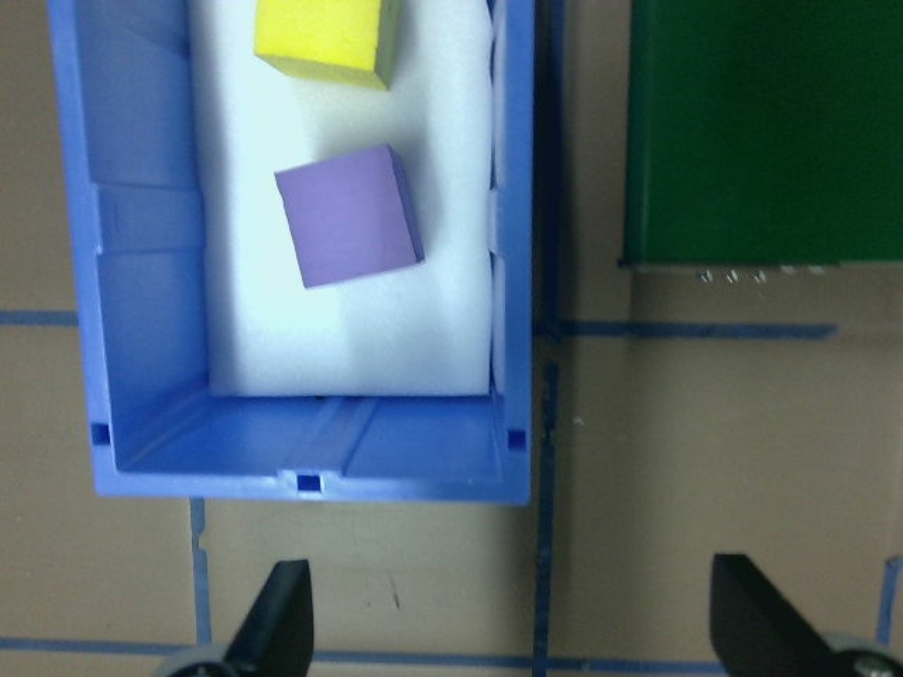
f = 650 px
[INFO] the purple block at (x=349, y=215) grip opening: 60 millimetres
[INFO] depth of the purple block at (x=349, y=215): 326 millimetres
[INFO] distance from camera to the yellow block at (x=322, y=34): 312 millimetres
